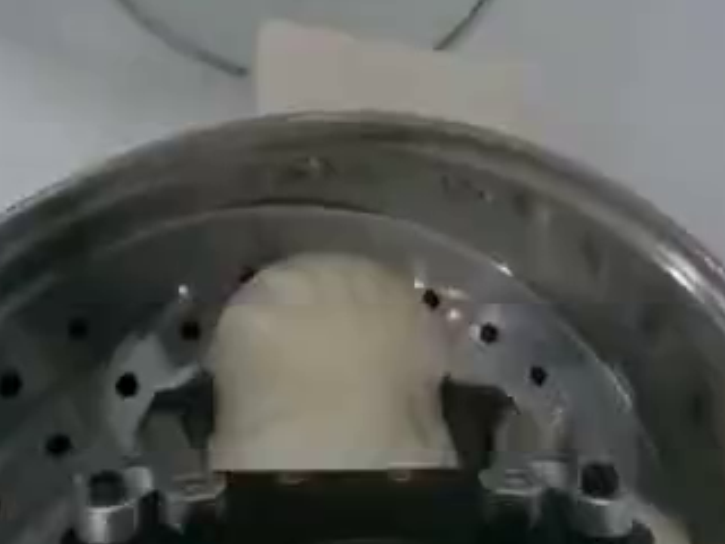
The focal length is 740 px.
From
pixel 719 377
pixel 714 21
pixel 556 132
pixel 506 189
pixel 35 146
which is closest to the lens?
pixel 506 189

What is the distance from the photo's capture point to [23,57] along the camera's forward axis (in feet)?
1.181

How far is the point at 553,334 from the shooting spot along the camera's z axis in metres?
0.241

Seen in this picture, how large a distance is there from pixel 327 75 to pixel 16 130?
231 mm

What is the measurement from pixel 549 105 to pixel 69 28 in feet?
0.935

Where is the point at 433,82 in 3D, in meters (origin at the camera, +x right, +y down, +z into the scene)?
(0.020, -0.053, 0.208)

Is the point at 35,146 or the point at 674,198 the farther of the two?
the point at 674,198

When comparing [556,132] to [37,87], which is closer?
[37,87]

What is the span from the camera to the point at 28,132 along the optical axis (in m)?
0.356

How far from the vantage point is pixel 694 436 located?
23.4 centimetres

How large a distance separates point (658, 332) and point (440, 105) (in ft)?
0.296

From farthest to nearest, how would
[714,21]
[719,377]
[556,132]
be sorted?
[714,21] → [556,132] → [719,377]

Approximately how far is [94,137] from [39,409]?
0.201 metres

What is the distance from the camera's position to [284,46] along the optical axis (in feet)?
0.624

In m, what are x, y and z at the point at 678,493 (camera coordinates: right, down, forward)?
(0.097, 0.068, 0.243)

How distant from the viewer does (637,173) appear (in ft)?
1.558

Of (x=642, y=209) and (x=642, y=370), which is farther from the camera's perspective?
(x=642, y=370)

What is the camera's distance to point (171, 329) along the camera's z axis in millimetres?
219

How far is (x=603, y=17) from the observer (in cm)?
48.6

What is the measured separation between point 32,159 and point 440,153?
254 mm

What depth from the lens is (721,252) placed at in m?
0.485

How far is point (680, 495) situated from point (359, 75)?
0.163 metres

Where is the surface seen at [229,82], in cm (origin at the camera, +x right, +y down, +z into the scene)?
(-7.3, -10.4, 39.6)
